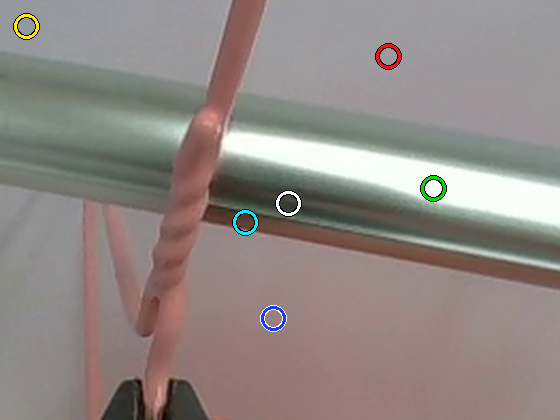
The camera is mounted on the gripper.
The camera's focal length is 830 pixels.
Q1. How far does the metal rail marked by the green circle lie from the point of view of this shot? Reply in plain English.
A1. It's about 4.8in away.

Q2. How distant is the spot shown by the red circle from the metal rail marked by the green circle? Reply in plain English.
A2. I get 9.1in.

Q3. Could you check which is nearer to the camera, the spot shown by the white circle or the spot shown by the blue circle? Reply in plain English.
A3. The spot shown by the white circle is the nearer one.

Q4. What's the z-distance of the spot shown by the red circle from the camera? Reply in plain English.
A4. 13.5in from the camera.

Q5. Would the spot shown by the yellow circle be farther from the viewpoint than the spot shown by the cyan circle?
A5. yes

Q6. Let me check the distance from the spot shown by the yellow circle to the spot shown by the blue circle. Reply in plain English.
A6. The distance is about 7.1in.

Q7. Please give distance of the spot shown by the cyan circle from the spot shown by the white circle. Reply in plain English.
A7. Somewhere around 0.3in.

